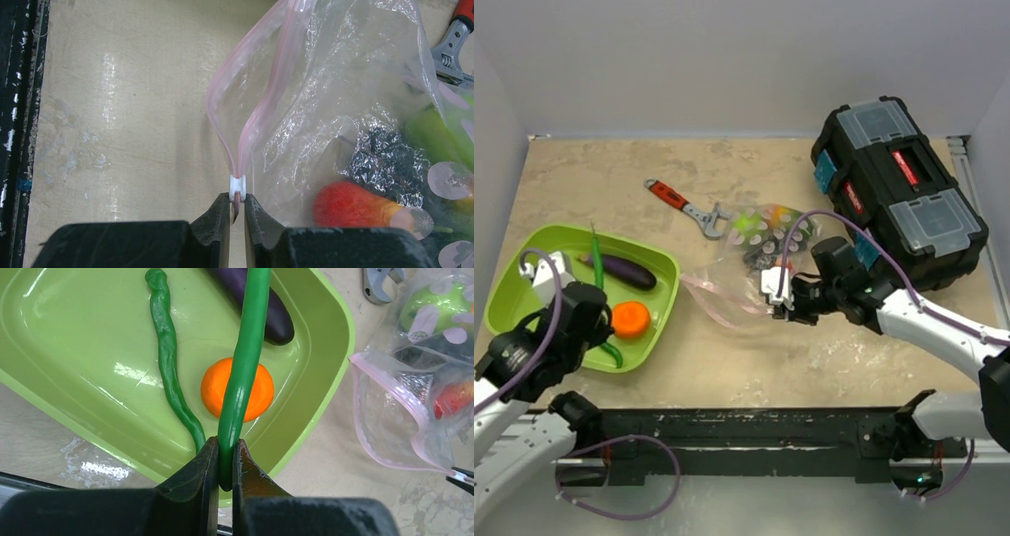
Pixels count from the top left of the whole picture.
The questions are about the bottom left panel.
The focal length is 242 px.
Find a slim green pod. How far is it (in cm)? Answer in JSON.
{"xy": [246, 351], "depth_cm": 13.9}
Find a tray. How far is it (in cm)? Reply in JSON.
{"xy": [51, 351], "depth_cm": 26.3}
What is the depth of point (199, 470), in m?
0.09
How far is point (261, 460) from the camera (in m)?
0.27
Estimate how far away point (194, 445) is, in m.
0.30
